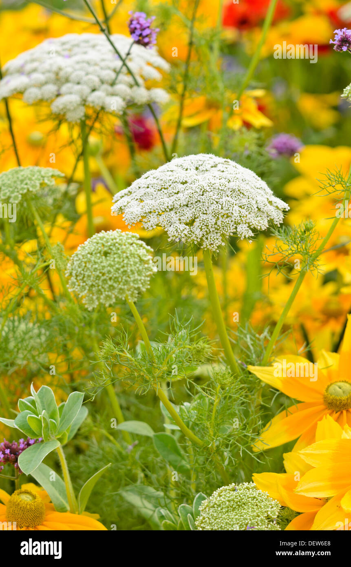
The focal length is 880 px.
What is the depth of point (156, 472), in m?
0.680
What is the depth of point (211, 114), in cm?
83.8
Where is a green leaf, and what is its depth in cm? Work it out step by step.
Location: (89, 488)
Endpoints: (79, 513), (109, 462)
Size in pixels = √((109 − 79)² + (513 − 462)²) = 59 px
Real size ≈ 3.8 cm
Distance = focal length × real size / size in pixels = 880 × 3.8 / 59 = 56.7 cm
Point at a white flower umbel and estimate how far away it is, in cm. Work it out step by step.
Location: (202, 211)
Endpoints: (158, 169), (238, 368)
Size in pixels = √((238 − 158)² + (368 − 169)²) = 214 px
Real size ≈ 12.9 cm
Distance = focal length × real size / size in pixels = 880 × 12.9 / 214 = 53.0 cm
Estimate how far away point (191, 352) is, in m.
0.540
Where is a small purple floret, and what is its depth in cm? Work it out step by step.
Location: (142, 29)
Endpoints: (133, 12), (151, 46)
Size in pixels = √((151 − 133)² + (46 − 12)²) = 38 px
Real size ≈ 3.0 cm
Distance = focal length × real size / size in pixels = 880 × 3.0 / 38 = 69.5 cm
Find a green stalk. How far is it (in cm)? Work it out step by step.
Location: (157, 386)
Endpoints: (126, 297), (200, 446)
Size in pixels = √((200 − 126)² + (446 − 297)²) = 166 px
Real size ≈ 10.2 cm
Distance = focal length × real size / size in pixels = 880 × 10.2 / 166 = 54.1 cm
